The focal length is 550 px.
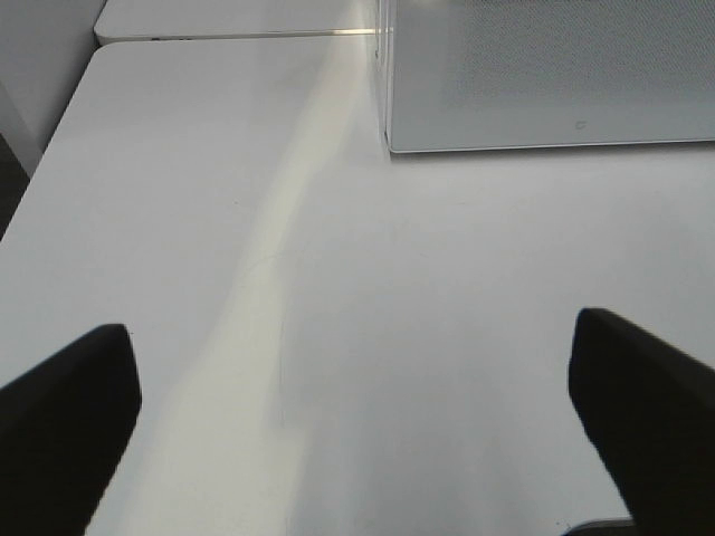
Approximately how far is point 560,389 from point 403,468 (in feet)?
0.405

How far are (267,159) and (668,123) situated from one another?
0.378 metres

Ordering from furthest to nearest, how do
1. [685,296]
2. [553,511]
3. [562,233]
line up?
[562,233] > [685,296] > [553,511]

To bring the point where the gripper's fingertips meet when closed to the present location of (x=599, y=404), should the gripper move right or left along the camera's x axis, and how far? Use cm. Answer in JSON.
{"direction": "right", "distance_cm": 4.8}

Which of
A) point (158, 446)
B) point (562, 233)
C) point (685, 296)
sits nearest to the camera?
point (158, 446)

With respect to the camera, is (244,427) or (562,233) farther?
(562,233)

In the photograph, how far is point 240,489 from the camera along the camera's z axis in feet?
1.133

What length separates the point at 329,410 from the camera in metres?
0.377

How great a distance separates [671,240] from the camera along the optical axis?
1.537 feet

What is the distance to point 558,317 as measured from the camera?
42.2 cm

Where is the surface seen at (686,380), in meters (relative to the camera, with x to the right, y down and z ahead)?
(0.052, 0.021, 0.087)

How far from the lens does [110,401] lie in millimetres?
110

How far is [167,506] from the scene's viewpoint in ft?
1.114

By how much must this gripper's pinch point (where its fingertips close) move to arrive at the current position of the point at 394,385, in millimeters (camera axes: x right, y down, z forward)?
(28, 68, 268)

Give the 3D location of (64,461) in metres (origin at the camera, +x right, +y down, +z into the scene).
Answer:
(-0.050, 0.037, 0.096)

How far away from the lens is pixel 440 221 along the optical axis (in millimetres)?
489

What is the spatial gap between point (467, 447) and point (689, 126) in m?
0.371

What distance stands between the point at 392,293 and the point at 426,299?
27 mm

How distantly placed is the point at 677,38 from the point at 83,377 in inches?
19.63

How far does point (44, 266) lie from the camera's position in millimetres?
465

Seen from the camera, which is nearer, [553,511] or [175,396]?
[553,511]

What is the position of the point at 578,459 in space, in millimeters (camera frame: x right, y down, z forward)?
(142, 137, 354)

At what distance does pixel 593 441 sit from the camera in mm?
114

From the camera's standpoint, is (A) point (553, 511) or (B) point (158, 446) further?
(B) point (158, 446)

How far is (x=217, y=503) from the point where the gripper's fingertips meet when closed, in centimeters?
26.8

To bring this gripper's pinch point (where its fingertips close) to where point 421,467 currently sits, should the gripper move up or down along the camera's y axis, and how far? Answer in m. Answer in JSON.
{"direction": "down", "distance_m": 0.110}

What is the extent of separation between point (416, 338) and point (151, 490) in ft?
0.663
